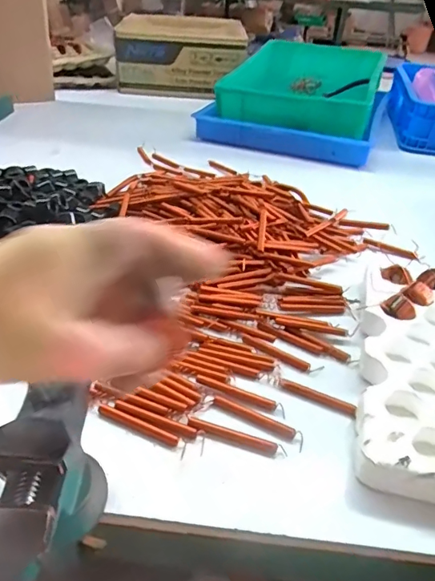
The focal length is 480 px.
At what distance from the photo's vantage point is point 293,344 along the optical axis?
1.523 ft

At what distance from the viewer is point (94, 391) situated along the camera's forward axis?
0.399m

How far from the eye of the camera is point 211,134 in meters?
0.930

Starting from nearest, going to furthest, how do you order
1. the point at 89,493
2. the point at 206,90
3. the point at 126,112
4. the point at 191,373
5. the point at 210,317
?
the point at 89,493 → the point at 191,373 → the point at 210,317 → the point at 126,112 → the point at 206,90

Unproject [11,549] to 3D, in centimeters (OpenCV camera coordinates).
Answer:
(-9.9, 12.4, 22.8)

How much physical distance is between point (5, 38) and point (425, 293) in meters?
0.954

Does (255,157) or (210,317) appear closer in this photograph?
(210,317)

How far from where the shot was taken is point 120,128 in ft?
3.483

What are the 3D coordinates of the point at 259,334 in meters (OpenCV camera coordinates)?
(0.042, 0.044, 0.473)

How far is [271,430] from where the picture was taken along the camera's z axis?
14.92 inches

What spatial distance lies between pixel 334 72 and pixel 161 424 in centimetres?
106.3

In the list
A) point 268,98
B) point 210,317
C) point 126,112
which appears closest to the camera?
point 210,317

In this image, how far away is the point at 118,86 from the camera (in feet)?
3.984

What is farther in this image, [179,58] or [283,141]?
[179,58]

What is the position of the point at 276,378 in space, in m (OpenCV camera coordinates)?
(0.053, 0.079, 0.429)

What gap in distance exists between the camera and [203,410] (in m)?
0.392

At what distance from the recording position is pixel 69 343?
205mm

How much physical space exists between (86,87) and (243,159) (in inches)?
21.42

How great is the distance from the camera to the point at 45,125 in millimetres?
1049

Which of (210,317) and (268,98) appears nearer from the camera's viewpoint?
(210,317)

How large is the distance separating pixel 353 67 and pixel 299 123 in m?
0.364

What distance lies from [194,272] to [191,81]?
1089mm

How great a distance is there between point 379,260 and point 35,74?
34.27 inches
